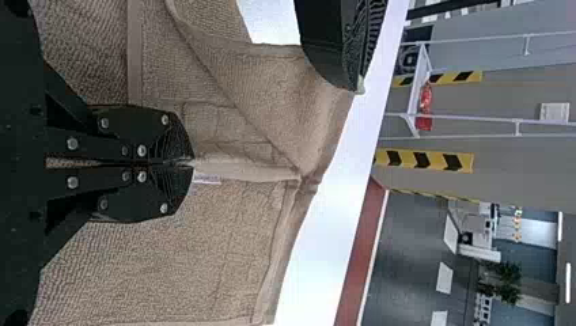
- what's the real distance the point at x=59, y=242 to the towel at x=204, y=250
Answer in centimetres.
- Estimated: 12.5 centimeters.
- how far away is the towel at x=204, y=250 from the camera in this shot
Answer in centimetres.
- About 24.1 centimeters.
- For the log: distance between the point at x=390, y=266 and the point at x=162, y=78 (centimetres)?
- About 349.0 centimeters, straight-line.
- Say how far the point at x=450, y=196 is from the point at x=74, y=260. Answer in centimetres.
- Just about 269.2 centimeters.
- Which one's further back, the point at x=390, y=266 or the point at x=514, y=239?
- The point at x=514, y=239, I'd say.
